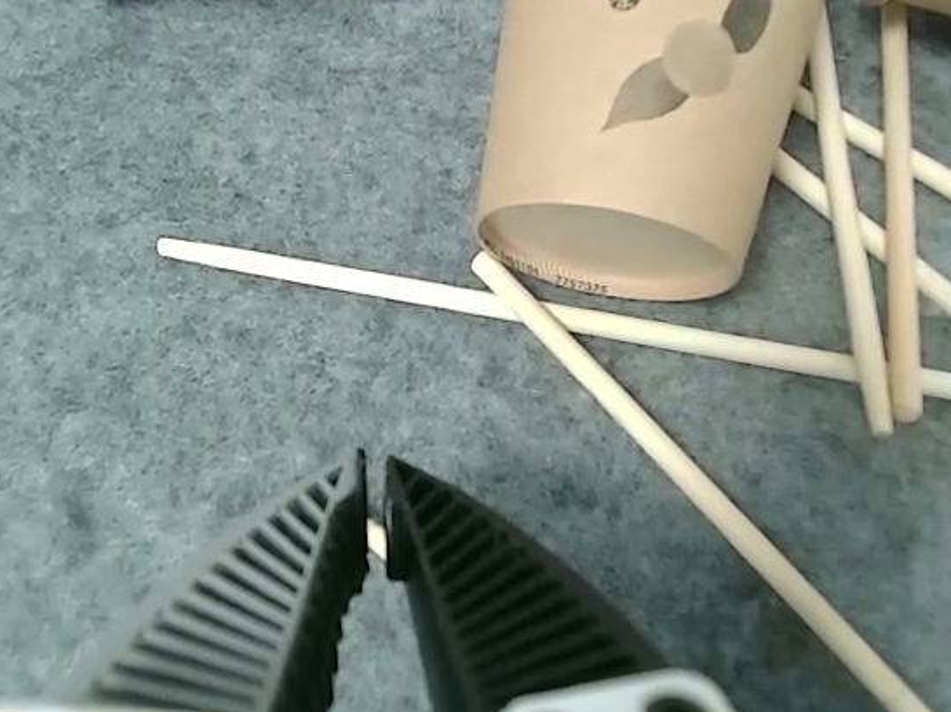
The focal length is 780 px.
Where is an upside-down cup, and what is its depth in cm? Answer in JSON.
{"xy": [659, 101], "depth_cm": 12.7}
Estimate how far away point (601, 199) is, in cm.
13.0
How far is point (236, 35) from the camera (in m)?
0.208
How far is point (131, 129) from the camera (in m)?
0.199
